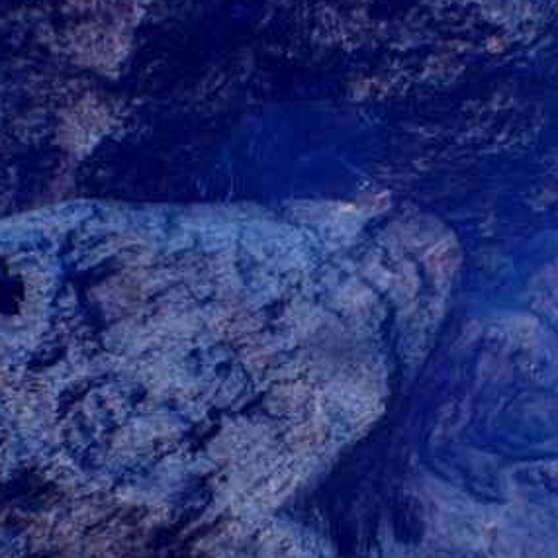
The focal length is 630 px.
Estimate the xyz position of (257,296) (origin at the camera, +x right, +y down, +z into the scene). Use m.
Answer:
(-0.14, 0.15, 4.36)

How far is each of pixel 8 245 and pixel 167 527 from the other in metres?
1.81

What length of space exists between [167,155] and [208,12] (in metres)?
0.82

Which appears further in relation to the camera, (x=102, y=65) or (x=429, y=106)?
(x=429, y=106)

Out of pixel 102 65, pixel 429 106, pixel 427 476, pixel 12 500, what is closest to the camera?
pixel 12 500

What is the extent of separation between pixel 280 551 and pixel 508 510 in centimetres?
232

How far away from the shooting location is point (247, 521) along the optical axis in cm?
368

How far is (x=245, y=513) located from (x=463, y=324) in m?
2.97

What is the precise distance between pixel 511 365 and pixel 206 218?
3717 mm

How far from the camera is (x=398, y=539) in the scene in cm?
440

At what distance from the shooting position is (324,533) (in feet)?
12.8

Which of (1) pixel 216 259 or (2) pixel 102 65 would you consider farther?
(1) pixel 216 259

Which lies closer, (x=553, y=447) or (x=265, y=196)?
(x=265, y=196)

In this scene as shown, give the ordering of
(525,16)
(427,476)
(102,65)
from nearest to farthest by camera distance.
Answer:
(102,65)
(525,16)
(427,476)

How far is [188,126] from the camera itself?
416cm

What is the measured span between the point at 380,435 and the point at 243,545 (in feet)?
4.29

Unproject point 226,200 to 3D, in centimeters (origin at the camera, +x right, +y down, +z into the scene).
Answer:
(-39, -53, 487)

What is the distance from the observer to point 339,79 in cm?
421

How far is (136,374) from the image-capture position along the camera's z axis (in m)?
3.73

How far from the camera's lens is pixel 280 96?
4240 mm

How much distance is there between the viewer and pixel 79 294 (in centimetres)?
380

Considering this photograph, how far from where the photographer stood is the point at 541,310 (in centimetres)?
679

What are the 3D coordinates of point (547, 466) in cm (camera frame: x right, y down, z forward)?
(252, 177, 558)
